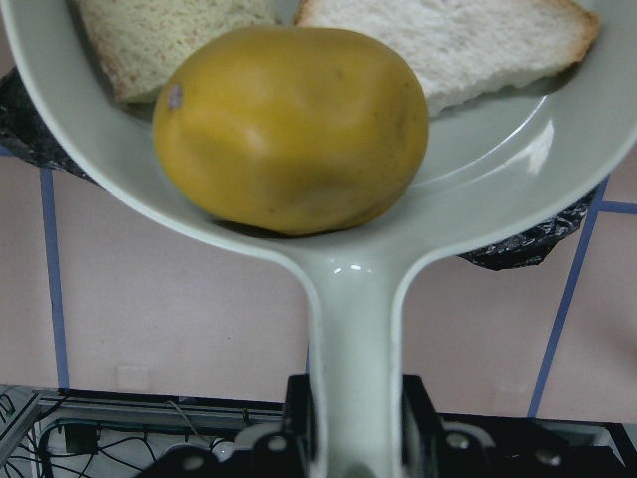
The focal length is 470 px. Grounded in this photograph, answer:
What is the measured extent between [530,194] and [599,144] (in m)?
0.026

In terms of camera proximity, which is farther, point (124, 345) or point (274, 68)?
point (124, 345)

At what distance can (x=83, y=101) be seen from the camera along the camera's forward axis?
0.154 meters

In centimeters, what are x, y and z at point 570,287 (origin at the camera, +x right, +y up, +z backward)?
(23.7, -4.6, -43.6)

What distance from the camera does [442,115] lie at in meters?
0.191

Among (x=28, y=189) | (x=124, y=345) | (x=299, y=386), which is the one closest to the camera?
(x=299, y=386)

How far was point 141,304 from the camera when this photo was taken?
425 millimetres

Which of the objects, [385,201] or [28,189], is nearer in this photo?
[385,201]

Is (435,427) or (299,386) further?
(299,386)

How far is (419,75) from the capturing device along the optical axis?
182 mm

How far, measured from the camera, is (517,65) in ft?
0.586

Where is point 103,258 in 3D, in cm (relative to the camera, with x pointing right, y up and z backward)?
(-18.9, -1.7, -40.9)

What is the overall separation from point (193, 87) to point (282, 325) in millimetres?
330

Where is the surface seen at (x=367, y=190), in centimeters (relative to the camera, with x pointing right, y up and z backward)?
(1.5, 1.5, -14.1)

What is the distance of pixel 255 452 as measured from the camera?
111 millimetres

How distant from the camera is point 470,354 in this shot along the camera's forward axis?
45.5 cm

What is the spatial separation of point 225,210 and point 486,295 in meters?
0.354

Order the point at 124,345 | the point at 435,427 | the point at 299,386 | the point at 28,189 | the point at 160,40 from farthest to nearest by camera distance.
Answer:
the point at 124,345
the point at 28,189
the point at 160,40
the point at 299,386
the point at 435,427

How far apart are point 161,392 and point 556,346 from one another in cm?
39.0

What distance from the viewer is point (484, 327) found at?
0.446 meters

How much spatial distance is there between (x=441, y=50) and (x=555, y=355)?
15.15 inches

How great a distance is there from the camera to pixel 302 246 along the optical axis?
14.6 centimetres

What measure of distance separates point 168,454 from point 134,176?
0.086 m
